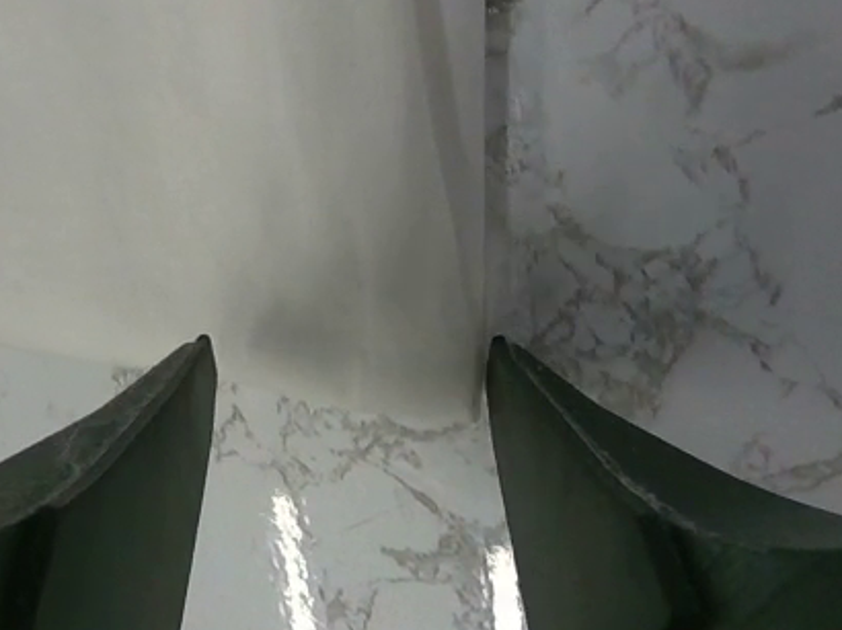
How far to go forward till I'm level with the white cloth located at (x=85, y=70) (meters)?
0.064m or so.

How far to the left or right of where the gripper is pointing is the white cloth (meters)?
Something like 0.058m left.

